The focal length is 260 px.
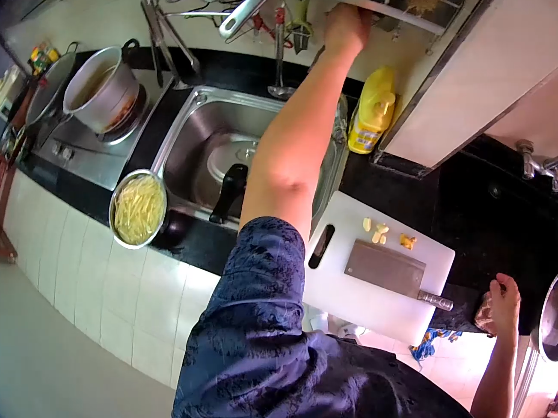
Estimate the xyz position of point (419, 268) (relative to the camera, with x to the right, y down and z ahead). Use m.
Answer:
(0.330, 0.145, 0.550)

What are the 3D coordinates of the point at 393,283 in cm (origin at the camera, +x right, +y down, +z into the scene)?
(25.9, 17.5, 55.2)

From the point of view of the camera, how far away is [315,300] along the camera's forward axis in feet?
1.866

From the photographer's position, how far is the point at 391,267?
22.06 inches

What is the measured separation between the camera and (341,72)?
33.6 cm

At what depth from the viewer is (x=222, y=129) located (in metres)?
0.903

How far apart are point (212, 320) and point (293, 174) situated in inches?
7.12

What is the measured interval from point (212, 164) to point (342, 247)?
0.454m

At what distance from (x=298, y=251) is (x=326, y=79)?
23.0 cm

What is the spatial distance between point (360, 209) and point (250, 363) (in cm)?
51.0

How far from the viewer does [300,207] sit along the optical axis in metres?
0.291

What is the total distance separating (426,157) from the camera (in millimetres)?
518

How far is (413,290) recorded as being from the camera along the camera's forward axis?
21.15 inches

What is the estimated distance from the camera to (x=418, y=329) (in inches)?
20.54

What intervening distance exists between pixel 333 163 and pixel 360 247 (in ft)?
0.775

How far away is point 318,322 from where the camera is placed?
1180 millimetres

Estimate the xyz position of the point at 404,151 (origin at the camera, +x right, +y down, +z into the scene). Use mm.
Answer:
(276, -132, 531)
